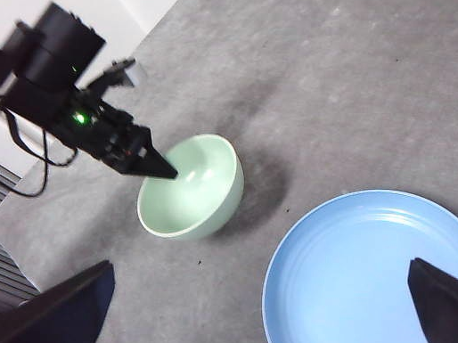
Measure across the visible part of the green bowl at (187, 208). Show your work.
Actual span: about 13.4 cm
Edges: (157, 235), (231, 145)
Apparent span = sqrt((231 - 157)^2 + (235 - 145)^2) = 117 px
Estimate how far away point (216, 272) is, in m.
0.461
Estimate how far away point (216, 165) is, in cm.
50.9
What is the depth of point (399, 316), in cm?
34.9
